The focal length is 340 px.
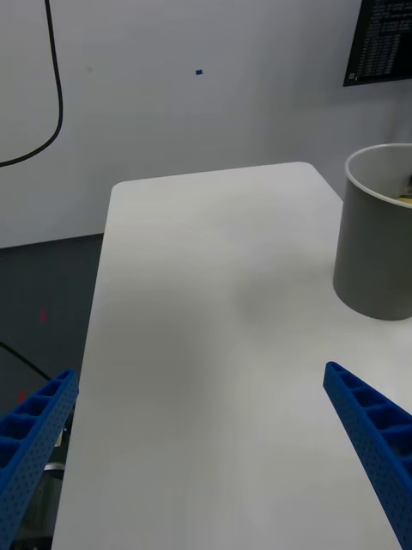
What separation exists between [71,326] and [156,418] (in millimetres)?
1137

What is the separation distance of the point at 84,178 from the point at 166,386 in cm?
152.4

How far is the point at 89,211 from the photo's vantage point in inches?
72.85

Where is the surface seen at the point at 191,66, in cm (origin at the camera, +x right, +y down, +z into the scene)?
(-4.7, -93.5, 148.1)

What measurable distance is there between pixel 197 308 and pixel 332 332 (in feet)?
0.718

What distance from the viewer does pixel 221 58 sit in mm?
1477

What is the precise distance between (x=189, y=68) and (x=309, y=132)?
722 millimetres

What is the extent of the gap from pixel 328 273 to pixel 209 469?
40.6cm

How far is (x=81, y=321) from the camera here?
146.4 centimetres

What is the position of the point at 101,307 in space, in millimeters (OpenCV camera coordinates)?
(-170, 50, 569)

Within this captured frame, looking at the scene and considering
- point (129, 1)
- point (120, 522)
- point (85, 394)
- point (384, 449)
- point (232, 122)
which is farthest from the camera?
point (232, 122)

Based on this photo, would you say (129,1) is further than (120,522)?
Yes

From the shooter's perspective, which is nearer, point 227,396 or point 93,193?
point 227,396

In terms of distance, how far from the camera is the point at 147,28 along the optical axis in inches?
52.79

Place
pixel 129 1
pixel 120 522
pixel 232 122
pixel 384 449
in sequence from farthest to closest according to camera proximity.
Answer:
1. pixel 232 122
2. pixel 129 1
3. pixel 120 522
4. pixel 384 449

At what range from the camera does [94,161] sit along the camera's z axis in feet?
5.519

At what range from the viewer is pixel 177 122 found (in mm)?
1632

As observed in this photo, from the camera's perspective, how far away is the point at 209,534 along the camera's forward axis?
1.121ft

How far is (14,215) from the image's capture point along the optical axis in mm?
1782

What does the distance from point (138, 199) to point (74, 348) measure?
80.4 centimetres

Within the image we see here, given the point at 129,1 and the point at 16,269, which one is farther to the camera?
the point at 16,269

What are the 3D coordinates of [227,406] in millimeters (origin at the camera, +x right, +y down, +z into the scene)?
(32, 169, 443)

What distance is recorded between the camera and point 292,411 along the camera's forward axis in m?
0.439
